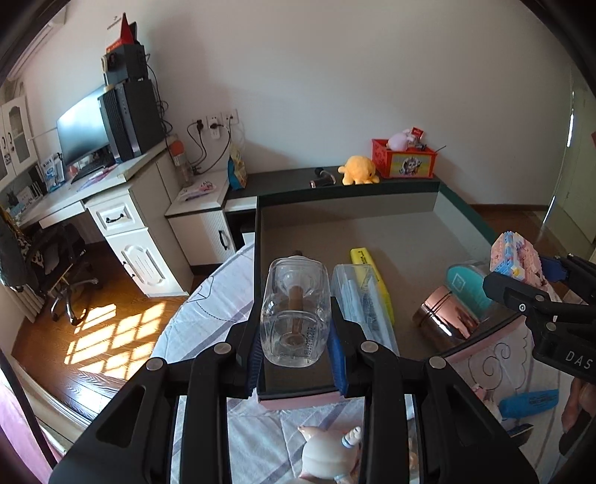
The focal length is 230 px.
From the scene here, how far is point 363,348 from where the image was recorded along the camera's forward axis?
0.074 m

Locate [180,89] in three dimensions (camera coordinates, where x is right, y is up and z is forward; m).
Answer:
(-0.594, 0.824, 0.901)

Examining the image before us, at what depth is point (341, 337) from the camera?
0.082 m

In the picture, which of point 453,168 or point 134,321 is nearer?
point 134,321

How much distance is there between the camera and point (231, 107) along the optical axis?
1010mm

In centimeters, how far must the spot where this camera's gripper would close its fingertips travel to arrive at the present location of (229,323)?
11.2

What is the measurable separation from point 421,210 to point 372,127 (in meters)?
1.036

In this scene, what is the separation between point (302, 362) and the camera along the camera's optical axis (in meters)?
0.099

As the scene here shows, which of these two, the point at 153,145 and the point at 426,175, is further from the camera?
the point at 426,175

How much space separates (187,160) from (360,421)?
1311 millimetres

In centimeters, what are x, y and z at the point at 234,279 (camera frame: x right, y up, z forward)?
(-6.7, -3.9, 25.7)

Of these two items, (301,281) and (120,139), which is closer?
(301,281)

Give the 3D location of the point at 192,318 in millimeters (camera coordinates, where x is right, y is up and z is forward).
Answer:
(-106, -77, 218)

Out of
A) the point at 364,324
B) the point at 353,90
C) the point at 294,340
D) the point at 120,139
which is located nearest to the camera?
the point at 294,340

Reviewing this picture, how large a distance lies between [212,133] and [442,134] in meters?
1.406

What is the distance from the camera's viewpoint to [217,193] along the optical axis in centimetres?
101.3

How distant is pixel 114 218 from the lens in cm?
76.1

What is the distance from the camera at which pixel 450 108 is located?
0.998m

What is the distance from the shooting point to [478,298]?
159 millimetres

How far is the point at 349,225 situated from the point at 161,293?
1.167 m

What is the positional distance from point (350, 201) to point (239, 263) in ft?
0.553

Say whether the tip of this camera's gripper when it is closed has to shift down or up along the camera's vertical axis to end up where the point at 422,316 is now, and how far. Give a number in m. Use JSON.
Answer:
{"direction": "down", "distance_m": 0.024}

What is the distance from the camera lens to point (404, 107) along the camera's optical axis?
1.030 meters

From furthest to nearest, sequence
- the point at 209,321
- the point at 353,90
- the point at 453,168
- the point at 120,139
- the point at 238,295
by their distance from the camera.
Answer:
the point at 453,168, the point at 353,90, the point at 120,139, the point at 238,295, the point at 209,321

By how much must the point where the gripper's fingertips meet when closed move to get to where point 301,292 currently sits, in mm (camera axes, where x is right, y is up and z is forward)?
(4, 12, -23)

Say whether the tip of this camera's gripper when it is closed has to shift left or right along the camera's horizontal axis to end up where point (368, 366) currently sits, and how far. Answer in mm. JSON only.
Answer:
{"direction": "right", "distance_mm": 27}

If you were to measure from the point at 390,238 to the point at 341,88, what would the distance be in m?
1.073
